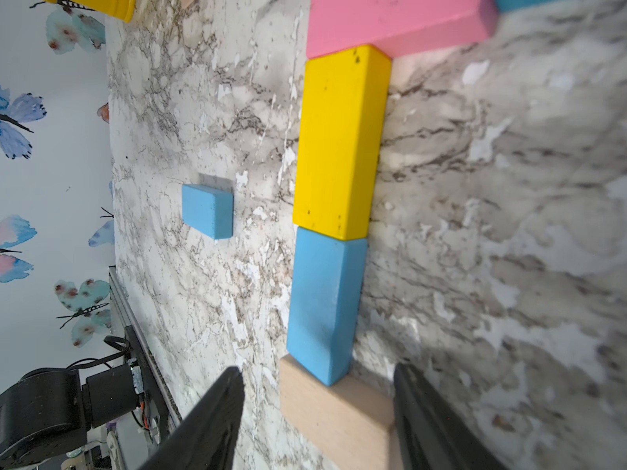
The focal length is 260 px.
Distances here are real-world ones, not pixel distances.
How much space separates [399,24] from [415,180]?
0.141ft

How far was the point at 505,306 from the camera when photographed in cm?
7.6

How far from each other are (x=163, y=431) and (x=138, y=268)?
0.691ft

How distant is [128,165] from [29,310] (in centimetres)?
40.3

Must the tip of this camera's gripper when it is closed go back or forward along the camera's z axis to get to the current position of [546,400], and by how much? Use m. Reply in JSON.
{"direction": "back", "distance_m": 0.025}

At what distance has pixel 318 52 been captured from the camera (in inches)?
3.81

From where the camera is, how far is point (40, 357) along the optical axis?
1.833 ft

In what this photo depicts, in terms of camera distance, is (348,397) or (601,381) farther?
(348,397)

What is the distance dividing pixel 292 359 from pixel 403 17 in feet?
0.427

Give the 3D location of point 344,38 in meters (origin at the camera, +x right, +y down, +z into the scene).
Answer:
(0.010, -0.062, 0.088)

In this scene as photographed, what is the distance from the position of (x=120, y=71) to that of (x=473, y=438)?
53.6 centimetres

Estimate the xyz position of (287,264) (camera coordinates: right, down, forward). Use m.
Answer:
(-0.014, 0.015, 0.144)

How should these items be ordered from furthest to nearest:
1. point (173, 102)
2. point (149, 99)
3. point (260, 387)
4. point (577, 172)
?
point (149, 99) → point (173, 102) → point (260, 387) → point (577, 172)

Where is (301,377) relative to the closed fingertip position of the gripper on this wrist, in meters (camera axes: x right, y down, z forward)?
(-0.005, 0.010, 0.024)

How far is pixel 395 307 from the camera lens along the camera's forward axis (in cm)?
10.0

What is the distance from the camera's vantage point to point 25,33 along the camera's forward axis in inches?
16.90

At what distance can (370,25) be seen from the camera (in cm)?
8.1

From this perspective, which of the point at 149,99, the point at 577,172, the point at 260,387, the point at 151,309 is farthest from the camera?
the point at 151,309

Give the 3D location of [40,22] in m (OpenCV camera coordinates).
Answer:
(-0.458, -0.332, 0.436)

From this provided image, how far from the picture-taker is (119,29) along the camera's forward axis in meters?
0.370

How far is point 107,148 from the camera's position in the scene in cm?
54.1

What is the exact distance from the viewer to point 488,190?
0.249 feet

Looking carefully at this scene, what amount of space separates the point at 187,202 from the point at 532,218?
203 mm

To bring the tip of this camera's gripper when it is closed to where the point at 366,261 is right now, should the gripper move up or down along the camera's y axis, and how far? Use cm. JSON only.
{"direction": "up", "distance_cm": 4.0}

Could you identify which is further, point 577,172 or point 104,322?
point 104,322

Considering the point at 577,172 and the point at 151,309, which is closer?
the point at 577,172

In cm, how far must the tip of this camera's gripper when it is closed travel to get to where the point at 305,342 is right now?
2.2
